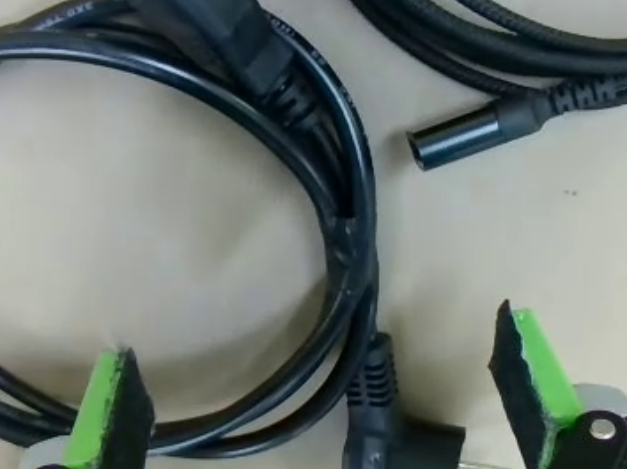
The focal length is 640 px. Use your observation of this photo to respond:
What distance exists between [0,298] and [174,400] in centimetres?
6.4

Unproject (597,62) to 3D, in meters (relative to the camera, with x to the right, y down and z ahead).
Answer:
(0.070, -0.042, 0.144)

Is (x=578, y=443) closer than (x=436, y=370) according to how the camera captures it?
Yes

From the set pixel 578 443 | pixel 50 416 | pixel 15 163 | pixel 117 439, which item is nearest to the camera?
pixel 578 443

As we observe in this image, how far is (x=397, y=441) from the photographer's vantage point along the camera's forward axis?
183 mm

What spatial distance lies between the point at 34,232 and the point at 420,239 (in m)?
0.112

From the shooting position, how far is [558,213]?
0.175 meters

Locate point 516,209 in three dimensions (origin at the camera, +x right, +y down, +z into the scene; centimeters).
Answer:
(5.7, -0.7, 17.4)

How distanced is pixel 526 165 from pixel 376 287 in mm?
53

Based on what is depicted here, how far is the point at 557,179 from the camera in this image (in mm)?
171

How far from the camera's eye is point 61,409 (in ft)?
0.636

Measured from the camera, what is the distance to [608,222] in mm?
176

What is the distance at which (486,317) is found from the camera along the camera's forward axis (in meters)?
0.188

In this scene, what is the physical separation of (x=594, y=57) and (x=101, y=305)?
0.505 ft

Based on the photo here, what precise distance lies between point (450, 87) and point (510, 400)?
8.0 centimetres

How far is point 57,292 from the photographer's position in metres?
0.185

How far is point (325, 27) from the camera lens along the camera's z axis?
15.4 cm

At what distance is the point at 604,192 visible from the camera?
0.172m

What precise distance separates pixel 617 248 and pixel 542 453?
0.095m

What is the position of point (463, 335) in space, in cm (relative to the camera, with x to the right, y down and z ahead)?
(4.5, 3.1, 19.1)

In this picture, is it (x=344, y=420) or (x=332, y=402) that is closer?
(x=332, y=402)

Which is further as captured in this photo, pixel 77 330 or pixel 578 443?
pixel 77 330

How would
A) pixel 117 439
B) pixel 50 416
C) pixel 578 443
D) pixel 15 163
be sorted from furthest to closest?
pixel 50 416 > pixel 15 163 > pixel 117 439 > pixel 578 443
